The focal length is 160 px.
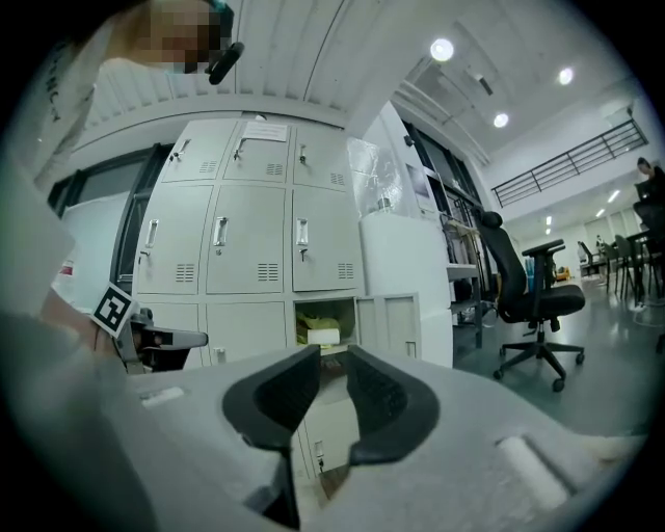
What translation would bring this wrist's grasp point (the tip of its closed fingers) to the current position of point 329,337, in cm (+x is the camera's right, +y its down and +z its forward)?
(-1.0, 24.1, 51.1)

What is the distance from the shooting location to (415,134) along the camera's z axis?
2757 mm

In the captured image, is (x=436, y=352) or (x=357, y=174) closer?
(x=436, y=352)

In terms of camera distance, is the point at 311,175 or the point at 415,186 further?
the point at 415,186

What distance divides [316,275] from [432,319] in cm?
58.8

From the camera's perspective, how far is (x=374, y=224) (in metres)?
0.671

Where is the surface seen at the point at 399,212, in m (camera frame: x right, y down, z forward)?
(0.386, -0.316, 0.857)

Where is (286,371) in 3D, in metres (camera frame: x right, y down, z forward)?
(-0.024, 0.052, 0.068)

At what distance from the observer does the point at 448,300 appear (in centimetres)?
76.4

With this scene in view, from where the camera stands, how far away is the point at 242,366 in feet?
0.203

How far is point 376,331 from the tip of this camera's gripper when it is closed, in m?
0.484

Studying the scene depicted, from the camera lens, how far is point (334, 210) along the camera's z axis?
66.0 cm

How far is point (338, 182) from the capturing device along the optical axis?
0.704 meters

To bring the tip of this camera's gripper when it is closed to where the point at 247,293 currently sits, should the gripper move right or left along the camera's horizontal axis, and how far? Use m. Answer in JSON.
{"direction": "left", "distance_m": 0.282}

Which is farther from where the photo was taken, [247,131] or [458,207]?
[458,207]

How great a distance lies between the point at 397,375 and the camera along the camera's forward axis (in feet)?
0.207

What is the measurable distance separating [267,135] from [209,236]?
0.582m

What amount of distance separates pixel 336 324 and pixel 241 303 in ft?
1.669

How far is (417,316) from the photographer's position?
0.421 meters

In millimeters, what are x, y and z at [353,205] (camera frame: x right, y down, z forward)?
(94, -287, 707)

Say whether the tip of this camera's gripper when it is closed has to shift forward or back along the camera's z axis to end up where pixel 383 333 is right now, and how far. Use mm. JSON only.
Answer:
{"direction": "forward", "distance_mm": 398}

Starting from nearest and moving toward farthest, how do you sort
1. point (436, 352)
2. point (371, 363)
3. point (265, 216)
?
point (371, 363) < point (265, 216) < point (436, 352)

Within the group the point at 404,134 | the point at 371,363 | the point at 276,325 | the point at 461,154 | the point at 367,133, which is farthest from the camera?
the point at 461,154

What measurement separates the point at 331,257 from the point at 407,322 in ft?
1.168

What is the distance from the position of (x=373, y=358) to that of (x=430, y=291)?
0.787 metres

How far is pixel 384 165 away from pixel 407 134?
209.4 cm

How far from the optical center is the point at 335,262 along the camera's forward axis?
609 mm
